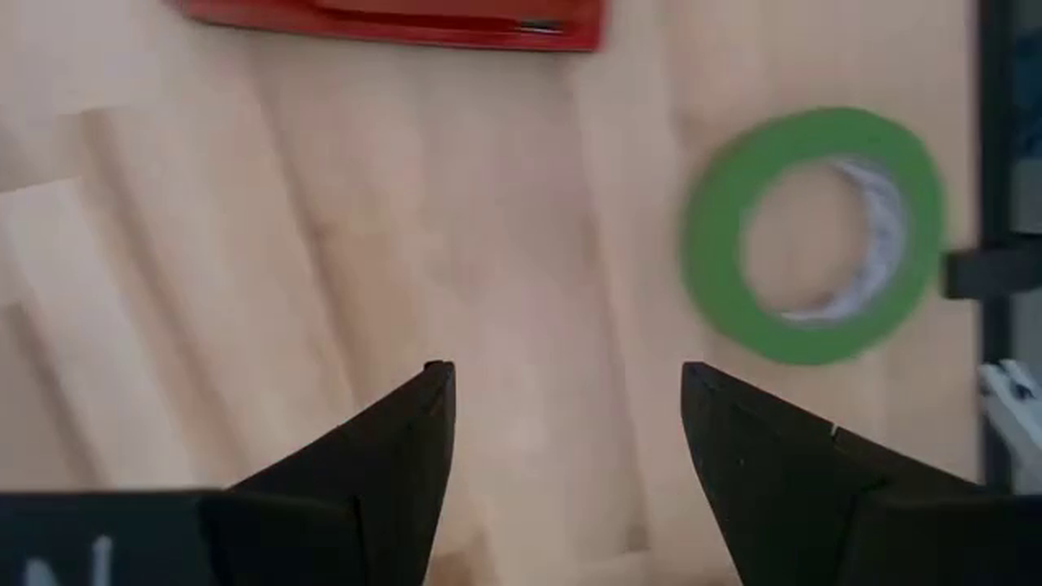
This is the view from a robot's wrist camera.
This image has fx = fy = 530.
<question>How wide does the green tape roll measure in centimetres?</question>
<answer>12.5cm</answer>
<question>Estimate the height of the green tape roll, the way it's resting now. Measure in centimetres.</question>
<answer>2.9cm</answer>
